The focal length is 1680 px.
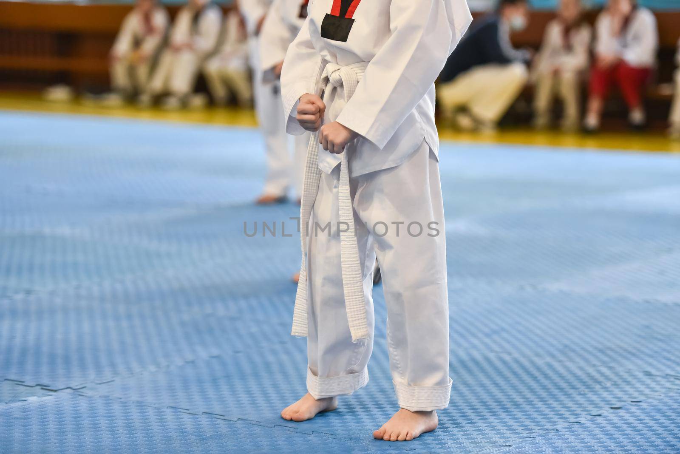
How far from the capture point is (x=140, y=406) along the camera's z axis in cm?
388

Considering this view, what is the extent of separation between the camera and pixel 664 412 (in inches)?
149

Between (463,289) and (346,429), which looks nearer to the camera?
(346,429)

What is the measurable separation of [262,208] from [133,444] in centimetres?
530

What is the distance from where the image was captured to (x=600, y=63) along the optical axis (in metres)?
16.4

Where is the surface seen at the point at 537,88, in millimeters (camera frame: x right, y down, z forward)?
(2098, -1472, 17797)

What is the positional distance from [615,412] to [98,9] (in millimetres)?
21939

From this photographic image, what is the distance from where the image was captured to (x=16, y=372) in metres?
4.27

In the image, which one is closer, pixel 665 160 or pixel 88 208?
pixel 88 208

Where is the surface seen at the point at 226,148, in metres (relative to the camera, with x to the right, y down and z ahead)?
(-0.93, -0.65, 13.77)

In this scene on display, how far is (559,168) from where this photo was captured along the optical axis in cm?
1155

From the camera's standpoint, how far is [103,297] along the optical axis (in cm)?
566

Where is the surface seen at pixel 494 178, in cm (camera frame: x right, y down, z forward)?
(99, -31, 1072)

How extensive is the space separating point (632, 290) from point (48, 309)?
6.61ft

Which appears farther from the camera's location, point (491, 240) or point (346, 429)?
point (491, 240)

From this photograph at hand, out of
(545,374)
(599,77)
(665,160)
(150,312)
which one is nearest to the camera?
(545,374)

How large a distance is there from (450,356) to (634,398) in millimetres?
748

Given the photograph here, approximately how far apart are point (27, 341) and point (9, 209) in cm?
391

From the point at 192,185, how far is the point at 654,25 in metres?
7.39

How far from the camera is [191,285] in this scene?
19.6 feet

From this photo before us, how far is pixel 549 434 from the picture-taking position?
3.57m

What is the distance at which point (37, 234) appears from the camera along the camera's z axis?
7430mm

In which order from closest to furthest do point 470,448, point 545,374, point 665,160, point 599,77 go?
1. point 470,448
2. point 545,374
3. point 665,160
4. point 599,77
